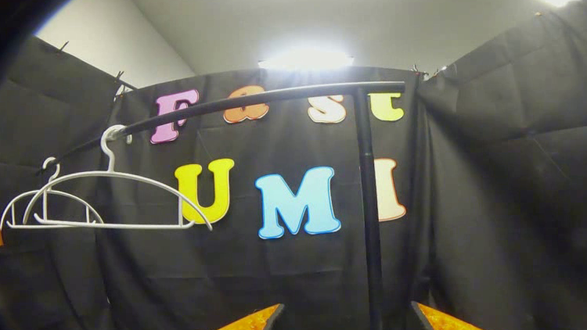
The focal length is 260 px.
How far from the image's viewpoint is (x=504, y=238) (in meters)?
0.56

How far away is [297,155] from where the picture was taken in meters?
1.11

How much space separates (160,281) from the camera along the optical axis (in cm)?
97.3

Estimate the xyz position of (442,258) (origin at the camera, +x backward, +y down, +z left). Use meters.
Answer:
(-0.789, 0.406, -0.574)

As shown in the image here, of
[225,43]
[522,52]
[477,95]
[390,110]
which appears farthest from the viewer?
[225,43]

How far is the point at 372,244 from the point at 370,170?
8.9 centimetres

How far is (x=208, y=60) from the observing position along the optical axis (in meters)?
3.00

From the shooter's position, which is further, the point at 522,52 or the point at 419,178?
the point at 419,178

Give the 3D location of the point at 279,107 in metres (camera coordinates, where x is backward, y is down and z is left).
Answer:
(-1.191, -0.315, 0.078)

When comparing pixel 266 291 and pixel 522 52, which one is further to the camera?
pixel 266 291

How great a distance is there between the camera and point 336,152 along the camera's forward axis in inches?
43.08

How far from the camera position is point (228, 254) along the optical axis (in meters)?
1.01

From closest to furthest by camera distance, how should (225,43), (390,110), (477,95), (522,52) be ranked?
(522,52) < (477,95) < (390,110) < (225,43)

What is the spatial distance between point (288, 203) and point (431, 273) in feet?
2.31

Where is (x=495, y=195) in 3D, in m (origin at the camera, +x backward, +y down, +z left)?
(-0.647, 0.095, -0.675)

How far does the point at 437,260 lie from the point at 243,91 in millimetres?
1293

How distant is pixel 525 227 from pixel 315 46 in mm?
2880

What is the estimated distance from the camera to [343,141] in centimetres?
110.8

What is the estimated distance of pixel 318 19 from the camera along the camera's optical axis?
2125 mm

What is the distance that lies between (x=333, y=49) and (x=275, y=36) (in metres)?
0.72

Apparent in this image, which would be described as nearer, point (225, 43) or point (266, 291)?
point (266, 291)

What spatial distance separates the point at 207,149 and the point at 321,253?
770 mm

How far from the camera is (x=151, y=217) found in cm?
109.0
